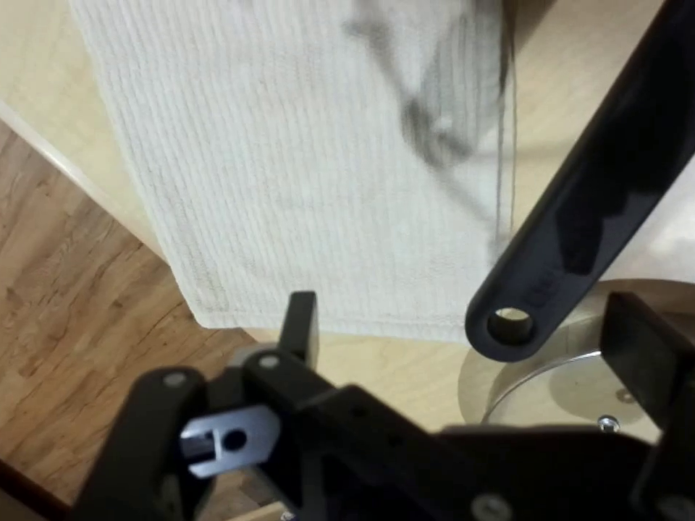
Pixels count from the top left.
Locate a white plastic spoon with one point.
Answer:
no white plastic spoon in view
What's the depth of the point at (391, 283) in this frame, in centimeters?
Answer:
30.8
